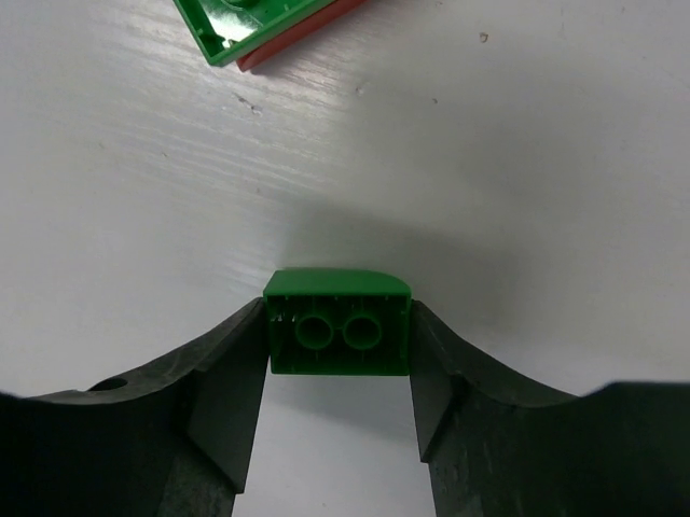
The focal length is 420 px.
Looking at this photo, what's the depth of the green lego near [339, 323]? Roughly is fine. Answer in a sentence.

The green lego near [339, 323] is at a depth of 14 cm.

Please tell me the depth of the spot at pixel [415, 492] as seen from the camera. Roughly is fine. Answer in a sentence.

Relative to the camera, the spot at pixel [415, 492] sits at a depth of 19 cm.

How far is the spot at pixel [642, 245] from where the picture was taken? Roughly is fine. Answer in a sentence.

The depth of the spot at pixel [642, 245] is 15 cm.

The green lego near [339, 323] to the spot at pixel [167, 77], how far? Roughly is fine. Answer in a sentence.

The straight-line distance between the green lego near [339, 323] and the spot at pixel [167, 77] is 10 cm.

What's the distance from my viewpoint to the spot at pixel [658, 23]? Roughly is fine. Answer in a sentence.

The distance between the lens and the spot at pixel [658, 23] is 12 cm.

Find the depth of the spot at pixel [307, 193]. Roughly is fine. Answer in a sentence.

Relative to the camera, the spot at pixel [307, 193] sits at a depth of 15 cm.

Please give distance of the spot at pixel [307, 193] from the spot at pixel [658, 23]. Roughly is fine. Answer in a sentence.

The spot at pixel [307, 193] and the spot at pixel [658, 23] are 12 cm apart.

